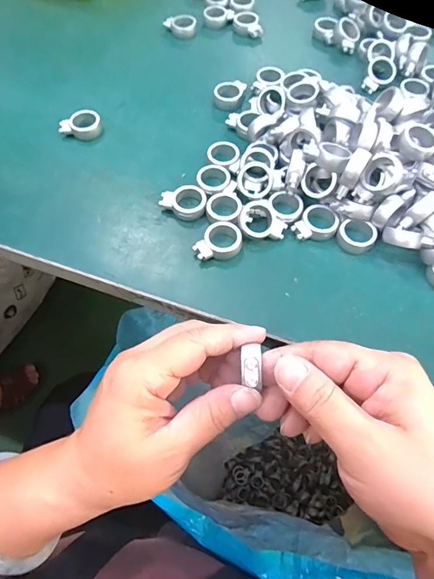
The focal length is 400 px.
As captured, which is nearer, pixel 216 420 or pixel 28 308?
pixel 216 420

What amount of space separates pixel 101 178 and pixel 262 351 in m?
0.195

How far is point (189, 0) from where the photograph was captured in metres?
0.444

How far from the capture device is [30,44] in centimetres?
40.3

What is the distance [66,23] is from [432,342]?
46.1 cm

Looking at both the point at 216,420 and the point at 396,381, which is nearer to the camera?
the point at 396,381

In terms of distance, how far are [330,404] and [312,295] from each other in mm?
99

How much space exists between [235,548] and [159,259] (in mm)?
212

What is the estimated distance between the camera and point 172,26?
1.329ft

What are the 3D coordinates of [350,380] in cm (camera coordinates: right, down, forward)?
(6.2, 4.3, 18.6)

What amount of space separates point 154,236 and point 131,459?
0.496 ft

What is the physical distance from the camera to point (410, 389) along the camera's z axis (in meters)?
0.170

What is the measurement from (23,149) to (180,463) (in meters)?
0.280

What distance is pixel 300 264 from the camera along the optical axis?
275 millimetres

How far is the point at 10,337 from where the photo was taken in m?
0.919

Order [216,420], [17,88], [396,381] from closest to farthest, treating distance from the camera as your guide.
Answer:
[396,381]
[216,420]
[17,88]

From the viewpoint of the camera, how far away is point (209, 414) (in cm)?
20.0

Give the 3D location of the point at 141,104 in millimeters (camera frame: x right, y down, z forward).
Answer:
(-68, -165, 358)

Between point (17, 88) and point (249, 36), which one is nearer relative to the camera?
point (17, 88)

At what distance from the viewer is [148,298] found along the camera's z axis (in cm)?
26.5

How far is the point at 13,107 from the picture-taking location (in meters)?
0.355

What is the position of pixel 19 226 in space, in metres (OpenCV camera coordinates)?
(-0.144, -0.046, 0.291)

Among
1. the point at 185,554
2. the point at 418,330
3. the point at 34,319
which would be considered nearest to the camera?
the point at 418,330
